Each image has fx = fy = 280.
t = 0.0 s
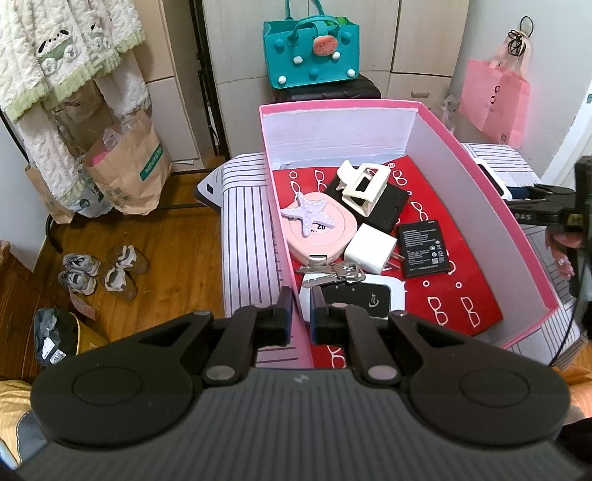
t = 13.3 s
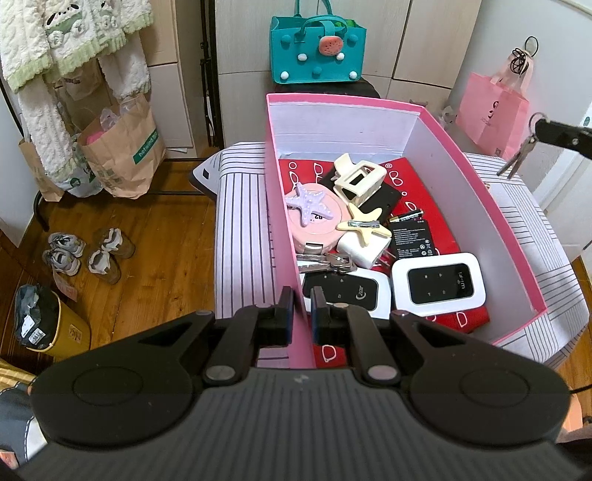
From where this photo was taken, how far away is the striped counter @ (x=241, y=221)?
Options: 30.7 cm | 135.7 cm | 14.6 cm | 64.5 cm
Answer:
30.7 cm
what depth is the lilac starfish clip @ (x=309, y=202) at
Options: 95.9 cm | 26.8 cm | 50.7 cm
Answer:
26.8 cm
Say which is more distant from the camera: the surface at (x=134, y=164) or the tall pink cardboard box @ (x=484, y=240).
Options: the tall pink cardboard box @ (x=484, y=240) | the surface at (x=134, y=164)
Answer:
the surface at (x=134, y=164)
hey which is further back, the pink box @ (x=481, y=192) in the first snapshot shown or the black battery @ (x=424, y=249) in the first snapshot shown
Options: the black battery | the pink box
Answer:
the black battery
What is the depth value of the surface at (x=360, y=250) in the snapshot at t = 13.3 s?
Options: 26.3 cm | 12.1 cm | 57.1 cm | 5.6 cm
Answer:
26.3 cm
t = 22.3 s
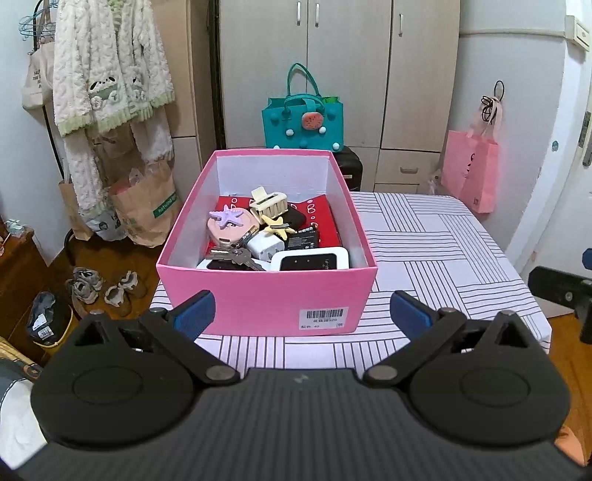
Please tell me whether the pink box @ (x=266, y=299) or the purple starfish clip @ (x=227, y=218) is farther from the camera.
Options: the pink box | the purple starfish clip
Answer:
the purple starfish clip
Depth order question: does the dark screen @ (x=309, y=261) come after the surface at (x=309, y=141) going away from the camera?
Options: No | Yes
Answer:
No
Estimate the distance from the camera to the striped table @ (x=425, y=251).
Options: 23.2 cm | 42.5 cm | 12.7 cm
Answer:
42.5 cm
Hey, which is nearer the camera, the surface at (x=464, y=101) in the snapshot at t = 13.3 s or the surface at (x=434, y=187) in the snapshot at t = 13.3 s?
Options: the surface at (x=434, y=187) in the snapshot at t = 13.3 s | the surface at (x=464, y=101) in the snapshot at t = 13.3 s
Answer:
the surface at (x=434, y=187) in the snapshot at t = 13.3 s
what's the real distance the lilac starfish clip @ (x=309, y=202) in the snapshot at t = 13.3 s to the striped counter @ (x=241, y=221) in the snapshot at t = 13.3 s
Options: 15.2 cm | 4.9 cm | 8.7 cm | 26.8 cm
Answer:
8.7 cm
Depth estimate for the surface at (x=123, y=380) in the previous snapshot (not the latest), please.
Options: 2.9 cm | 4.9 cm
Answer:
4.9 cm
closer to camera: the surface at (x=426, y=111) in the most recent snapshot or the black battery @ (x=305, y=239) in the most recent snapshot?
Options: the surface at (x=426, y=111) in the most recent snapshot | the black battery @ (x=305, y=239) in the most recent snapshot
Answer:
the black battery @ (x=305, y=239) in the most recent snapshot
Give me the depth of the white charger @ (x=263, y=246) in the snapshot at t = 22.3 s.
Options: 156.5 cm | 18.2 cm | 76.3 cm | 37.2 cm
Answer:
37.2 cm
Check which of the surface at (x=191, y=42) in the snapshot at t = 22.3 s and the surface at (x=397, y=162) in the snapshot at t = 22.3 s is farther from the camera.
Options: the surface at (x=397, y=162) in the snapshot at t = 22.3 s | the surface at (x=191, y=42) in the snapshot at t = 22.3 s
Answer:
the surface at (x=397, y=162) in the snapshot at t = 22.3 s
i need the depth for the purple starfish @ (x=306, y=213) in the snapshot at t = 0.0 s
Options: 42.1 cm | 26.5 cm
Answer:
26.5 cm
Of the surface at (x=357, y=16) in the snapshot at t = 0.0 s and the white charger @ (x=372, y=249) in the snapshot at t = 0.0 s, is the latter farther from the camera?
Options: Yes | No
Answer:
No
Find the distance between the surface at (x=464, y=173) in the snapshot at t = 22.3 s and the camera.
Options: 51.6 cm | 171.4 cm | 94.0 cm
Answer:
94.0 cm
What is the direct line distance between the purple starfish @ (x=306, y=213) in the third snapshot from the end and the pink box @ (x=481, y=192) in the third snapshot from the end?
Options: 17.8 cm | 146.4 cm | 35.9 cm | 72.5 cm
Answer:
17.8 cm
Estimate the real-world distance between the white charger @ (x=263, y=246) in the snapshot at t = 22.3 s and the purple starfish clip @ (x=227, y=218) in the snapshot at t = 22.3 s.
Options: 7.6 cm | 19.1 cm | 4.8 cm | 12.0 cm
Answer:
7.6 cm
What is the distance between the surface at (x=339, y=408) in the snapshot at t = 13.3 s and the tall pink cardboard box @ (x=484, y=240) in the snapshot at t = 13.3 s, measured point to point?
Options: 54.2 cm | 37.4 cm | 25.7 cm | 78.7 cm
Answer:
25.7 cm
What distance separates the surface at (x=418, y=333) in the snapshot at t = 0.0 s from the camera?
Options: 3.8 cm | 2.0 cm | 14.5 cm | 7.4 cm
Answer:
7.4 cm
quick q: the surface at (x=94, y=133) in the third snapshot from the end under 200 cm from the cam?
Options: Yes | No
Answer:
Yes
